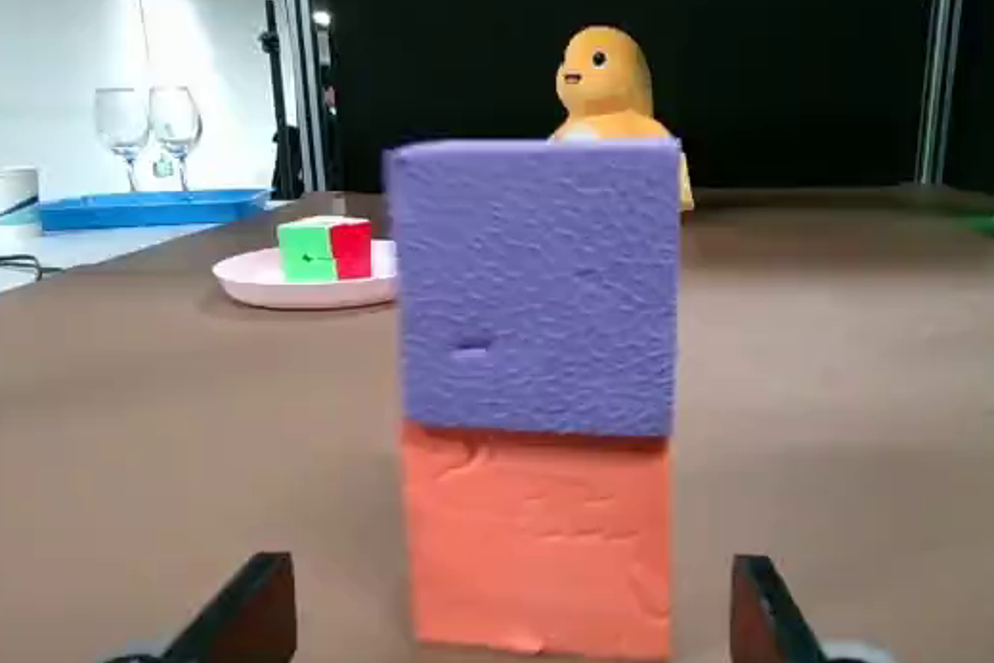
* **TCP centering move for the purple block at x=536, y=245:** 0.1 inches right; 2.6 inches up
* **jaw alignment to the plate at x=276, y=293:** 7.7 inches left; 1.0 inches up
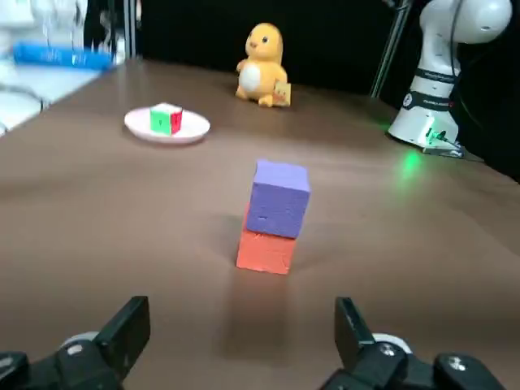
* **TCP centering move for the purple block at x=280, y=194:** 1.0 inches right; 1.3 inches up
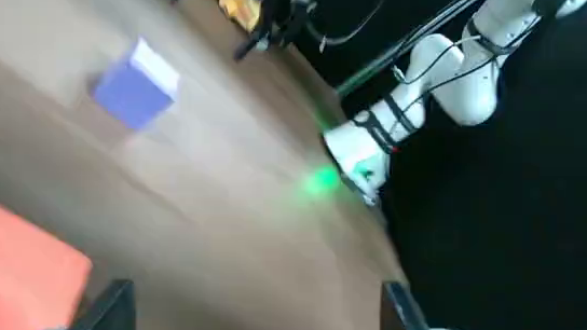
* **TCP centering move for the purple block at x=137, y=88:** 5.6 inches left; 3.1 inches up
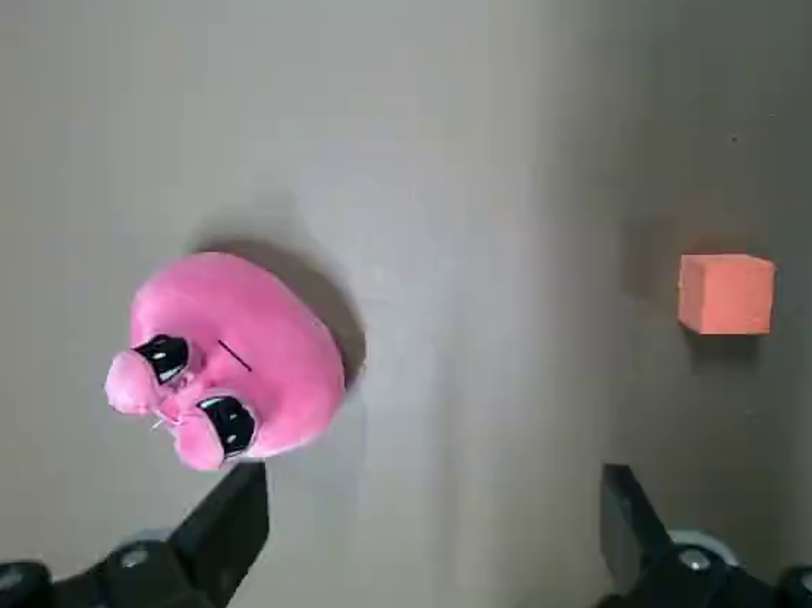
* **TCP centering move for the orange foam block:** 8.9 inches right; 0.3 inches up
